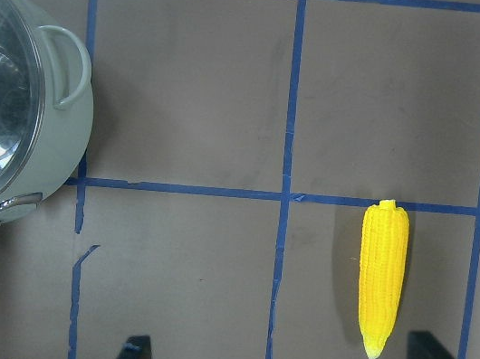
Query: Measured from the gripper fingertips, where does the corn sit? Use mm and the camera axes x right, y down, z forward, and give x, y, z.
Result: (140, 36, 300)
